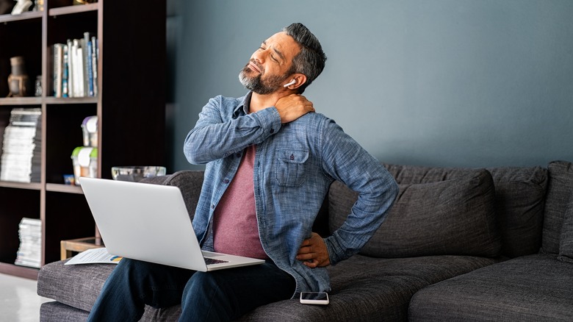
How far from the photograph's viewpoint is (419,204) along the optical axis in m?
2.47

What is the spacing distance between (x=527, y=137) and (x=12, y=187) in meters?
2.94

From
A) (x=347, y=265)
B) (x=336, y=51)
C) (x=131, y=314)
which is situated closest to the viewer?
(x=131, y=314)

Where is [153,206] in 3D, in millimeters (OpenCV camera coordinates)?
(-316, 107, 1571)

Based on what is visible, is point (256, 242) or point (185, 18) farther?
point (185, 18)

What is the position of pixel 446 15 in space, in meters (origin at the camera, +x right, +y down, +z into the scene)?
(0.70, -0.64, 2.91)

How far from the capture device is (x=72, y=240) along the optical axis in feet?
10.4

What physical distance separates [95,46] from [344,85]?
1.32 metres

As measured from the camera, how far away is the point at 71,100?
11.4 ft

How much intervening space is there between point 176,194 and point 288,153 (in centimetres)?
43

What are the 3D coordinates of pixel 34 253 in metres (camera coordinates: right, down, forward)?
(-1.45, 0.54, 3.83)

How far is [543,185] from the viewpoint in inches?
97.3

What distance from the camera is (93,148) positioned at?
11.5 feet

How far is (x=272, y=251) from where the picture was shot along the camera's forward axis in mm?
1787

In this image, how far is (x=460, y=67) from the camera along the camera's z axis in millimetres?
2881

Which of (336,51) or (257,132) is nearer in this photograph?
(257,132)

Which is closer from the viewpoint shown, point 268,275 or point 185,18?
point 268,275

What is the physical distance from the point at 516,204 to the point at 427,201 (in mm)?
331

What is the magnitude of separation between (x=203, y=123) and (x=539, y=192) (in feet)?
4.27

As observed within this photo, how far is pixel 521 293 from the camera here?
5.79 feet

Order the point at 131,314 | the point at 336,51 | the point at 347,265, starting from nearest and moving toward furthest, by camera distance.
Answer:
1. the point at 131,314
2. the point at 347,265
3. the point at 336,51

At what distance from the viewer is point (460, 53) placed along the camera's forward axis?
2883 millimetres

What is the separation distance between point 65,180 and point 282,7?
151cm
